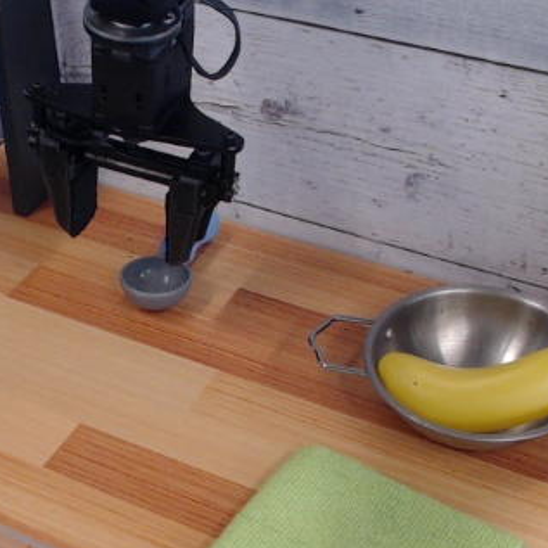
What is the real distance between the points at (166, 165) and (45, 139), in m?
0.056
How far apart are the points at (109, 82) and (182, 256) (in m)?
0.087
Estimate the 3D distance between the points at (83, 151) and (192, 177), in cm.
5.7
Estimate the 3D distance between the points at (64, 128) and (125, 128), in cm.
3.6
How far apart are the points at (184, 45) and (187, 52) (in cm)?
0.7
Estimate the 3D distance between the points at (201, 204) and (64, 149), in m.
0.067
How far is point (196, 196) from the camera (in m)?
0.459
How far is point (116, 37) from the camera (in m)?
0.417
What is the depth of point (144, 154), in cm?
47.3
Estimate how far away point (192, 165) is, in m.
0.460
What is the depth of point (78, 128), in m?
0.484
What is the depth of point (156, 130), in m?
0.454
